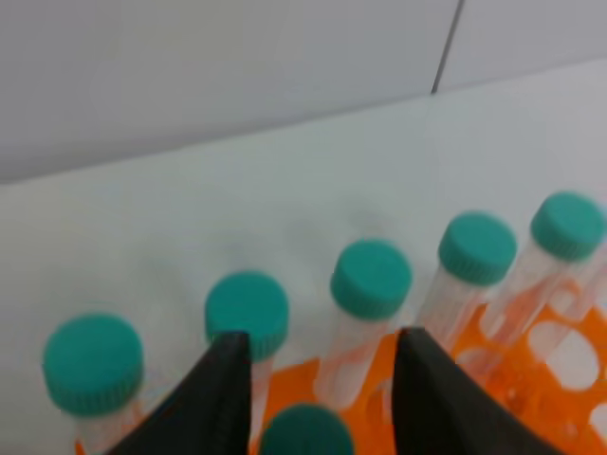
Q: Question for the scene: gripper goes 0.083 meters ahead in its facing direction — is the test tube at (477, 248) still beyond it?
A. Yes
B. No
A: B. No
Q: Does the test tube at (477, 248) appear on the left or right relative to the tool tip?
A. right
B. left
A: A. right
